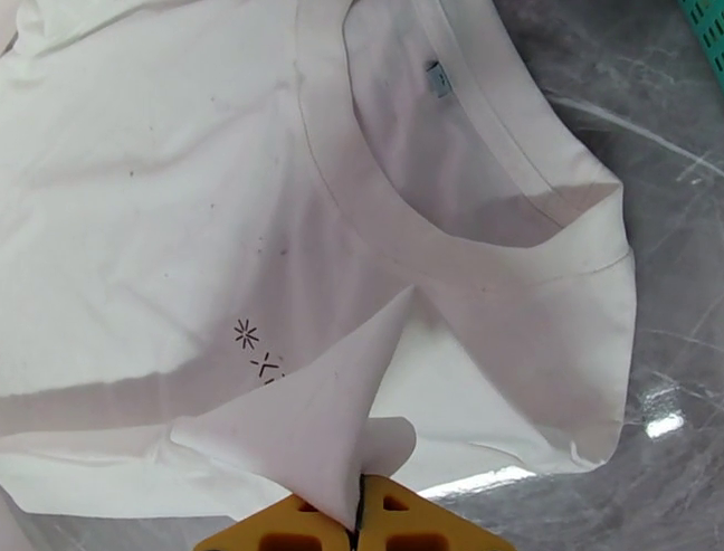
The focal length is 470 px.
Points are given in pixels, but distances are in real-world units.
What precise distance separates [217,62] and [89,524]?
471mm

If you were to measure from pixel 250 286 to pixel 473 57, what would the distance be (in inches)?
6.20

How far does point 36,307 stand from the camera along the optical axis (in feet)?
1.08

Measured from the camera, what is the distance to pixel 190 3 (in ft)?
0.73

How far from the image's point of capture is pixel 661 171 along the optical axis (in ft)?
0.54

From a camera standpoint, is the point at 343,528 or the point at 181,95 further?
the point at 181,95

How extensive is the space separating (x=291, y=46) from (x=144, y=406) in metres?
0.25

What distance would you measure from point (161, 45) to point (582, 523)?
0.36m

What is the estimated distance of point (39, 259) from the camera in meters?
0.32

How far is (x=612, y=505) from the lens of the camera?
0.20 metres

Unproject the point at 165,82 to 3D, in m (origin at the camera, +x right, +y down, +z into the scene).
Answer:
(-0.114, -0.111, 0.239)

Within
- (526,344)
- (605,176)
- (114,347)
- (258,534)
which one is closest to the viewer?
(258,534)

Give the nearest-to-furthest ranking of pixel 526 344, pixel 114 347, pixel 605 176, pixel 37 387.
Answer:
1. pixel 605 176
2. pixel 526 344
3. pixel 114 347
4. pixel 37 387

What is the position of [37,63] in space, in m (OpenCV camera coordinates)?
(-0.267, -0.173, 0.283)

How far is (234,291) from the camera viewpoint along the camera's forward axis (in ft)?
0.81

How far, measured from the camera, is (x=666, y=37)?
0.15 m

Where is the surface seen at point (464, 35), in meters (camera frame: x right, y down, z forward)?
(0.045, -0.104, 0.182)

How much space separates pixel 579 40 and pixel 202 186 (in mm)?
202

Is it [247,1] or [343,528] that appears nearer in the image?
[343,528]

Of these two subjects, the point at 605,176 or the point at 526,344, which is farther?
the point at 526,344

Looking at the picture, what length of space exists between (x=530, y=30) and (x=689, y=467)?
0.23m

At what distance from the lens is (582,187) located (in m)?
0.18

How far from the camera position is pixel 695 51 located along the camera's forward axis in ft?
0.48
